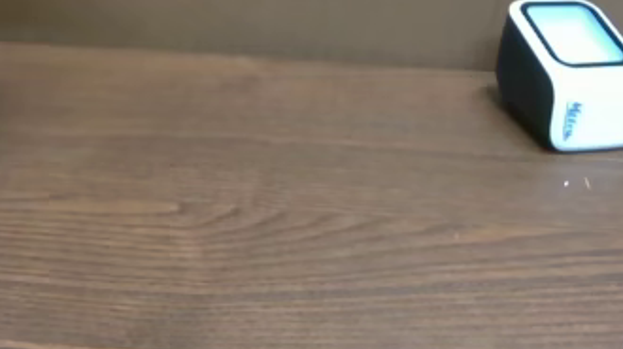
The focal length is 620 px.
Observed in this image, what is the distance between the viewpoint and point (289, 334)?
0.309 m

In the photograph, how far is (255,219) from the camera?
38.4 centimetres

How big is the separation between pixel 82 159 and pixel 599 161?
381mm

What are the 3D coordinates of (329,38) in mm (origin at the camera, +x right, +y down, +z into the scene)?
(18, -135, 605)

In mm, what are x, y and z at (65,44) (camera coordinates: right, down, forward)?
(-254, -134, 616)

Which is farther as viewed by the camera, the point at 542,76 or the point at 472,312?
the point at 542,76

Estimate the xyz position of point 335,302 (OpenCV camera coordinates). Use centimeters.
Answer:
(1.2, 6.8, 33.0)

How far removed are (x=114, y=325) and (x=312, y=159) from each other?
0.629ft

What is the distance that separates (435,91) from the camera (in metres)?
0.555

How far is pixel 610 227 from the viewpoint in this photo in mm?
401

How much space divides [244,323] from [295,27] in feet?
1.184

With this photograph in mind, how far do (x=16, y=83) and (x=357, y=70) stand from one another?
1.012ft

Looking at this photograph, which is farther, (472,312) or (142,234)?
(142,234)

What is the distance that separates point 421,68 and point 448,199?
0.786 feet

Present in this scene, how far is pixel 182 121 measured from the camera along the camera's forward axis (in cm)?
48.3

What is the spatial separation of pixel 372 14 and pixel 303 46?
0.076 m

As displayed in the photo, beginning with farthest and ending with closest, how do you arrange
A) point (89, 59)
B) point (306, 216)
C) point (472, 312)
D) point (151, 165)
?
point (89, 59)
point (151, 165)
point (306, 216)
point (472, 312)

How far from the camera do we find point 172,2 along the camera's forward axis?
1.927 ft

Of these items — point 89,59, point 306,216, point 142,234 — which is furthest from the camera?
point 89,59

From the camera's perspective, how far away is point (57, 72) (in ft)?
1.781

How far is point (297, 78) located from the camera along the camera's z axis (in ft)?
1.842

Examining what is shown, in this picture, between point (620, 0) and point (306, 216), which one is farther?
point (620, 0)

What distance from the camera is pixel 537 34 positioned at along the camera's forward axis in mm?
480
